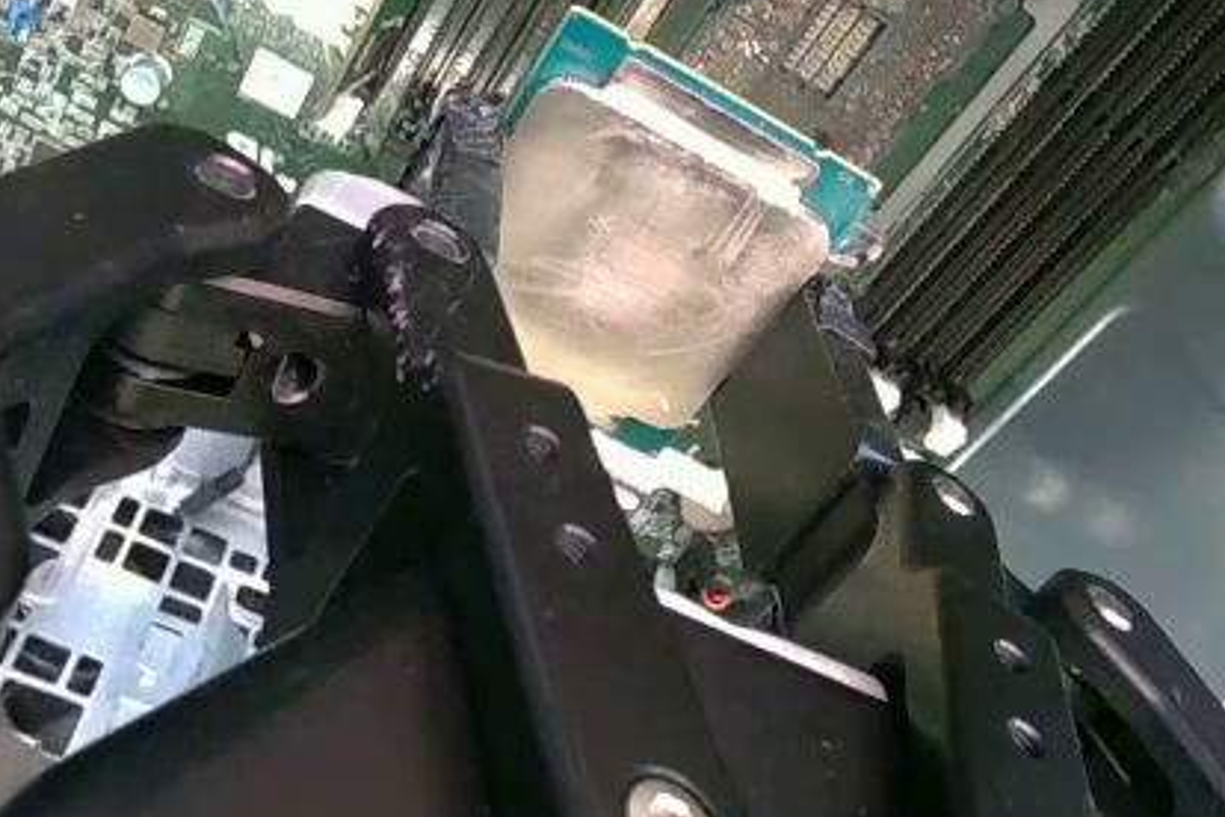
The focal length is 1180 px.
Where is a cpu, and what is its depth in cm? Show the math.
Pixel: (661, 229)
Edges: (502, 157), (768, 318)
Apparent span = sqrt((768 - 502)**2 + (318 - 157)**2) = 311 px
Actual span ~ 4.0 cm
Depth = focal length * actual span / apparent span = 1180 * 4.0 / 311 = 15.2 cm
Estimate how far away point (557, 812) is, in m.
0.060
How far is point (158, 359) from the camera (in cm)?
10.0
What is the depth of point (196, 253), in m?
0.095
